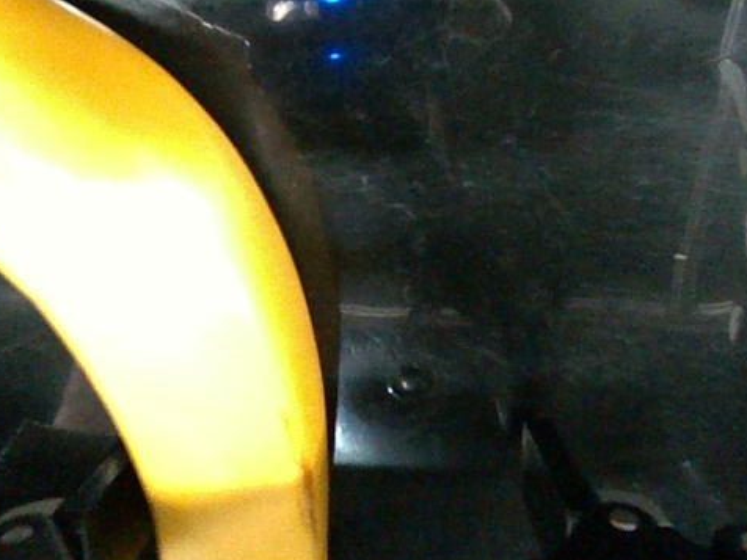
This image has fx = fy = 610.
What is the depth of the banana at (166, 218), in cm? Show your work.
Actual size ≈ 4.0 cm
Edges: (38, 310), (244, 163)
Size in pixels = √((244 − 38)² + (310 − 163)²) = 253 px
Depth = focal length × actual size / size in pixels = 610 × 4.0 / 253 = 9.6 cm
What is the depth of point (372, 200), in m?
0.124
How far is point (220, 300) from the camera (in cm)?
9.6
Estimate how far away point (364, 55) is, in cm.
11.3
